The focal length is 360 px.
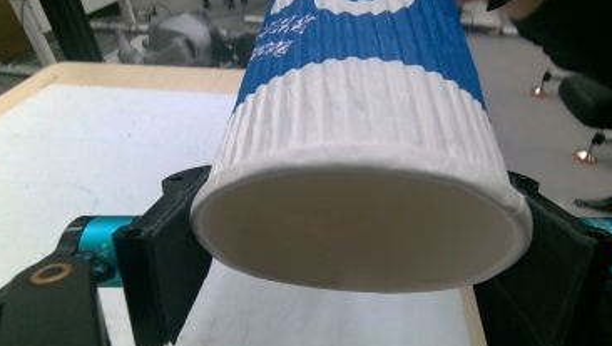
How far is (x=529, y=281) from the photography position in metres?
0.08

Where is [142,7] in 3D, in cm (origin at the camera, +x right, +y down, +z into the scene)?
(-123.4, -125.5, 279.0)

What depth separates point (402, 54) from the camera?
0.231 ft

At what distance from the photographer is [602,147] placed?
5.082 feet

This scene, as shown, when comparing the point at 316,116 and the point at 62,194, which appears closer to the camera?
the point at 316,116

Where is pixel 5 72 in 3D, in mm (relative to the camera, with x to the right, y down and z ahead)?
(-1630, -545, 1999)

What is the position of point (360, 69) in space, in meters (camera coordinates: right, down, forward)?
(0.010, -0.019, 0.067)

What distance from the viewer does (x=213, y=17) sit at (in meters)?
2.71

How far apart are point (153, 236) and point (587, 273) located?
0.08 metres

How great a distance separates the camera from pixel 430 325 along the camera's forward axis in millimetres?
231

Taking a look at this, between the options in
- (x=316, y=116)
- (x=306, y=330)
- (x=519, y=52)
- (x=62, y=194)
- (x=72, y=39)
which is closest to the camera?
(x=316, y=116)

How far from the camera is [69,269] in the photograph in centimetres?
6.1

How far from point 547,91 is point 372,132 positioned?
7.627 ft

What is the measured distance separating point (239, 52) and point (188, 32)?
0.27m

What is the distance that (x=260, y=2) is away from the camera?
3.00 meters

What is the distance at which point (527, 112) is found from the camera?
1.77 m

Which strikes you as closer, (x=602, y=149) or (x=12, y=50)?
(x=602, y=149)

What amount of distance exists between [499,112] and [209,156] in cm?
177.5

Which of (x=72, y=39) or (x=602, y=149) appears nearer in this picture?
(x=72, y=39)

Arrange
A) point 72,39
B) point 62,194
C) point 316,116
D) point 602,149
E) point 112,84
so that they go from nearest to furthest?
1. point 316,116
2. point 62,194
3. point 112,84
4. point 72,39
5. point 602,149

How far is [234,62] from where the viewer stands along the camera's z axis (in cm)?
191.5

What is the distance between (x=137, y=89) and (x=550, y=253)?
519 mm

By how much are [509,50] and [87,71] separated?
2.54 meters
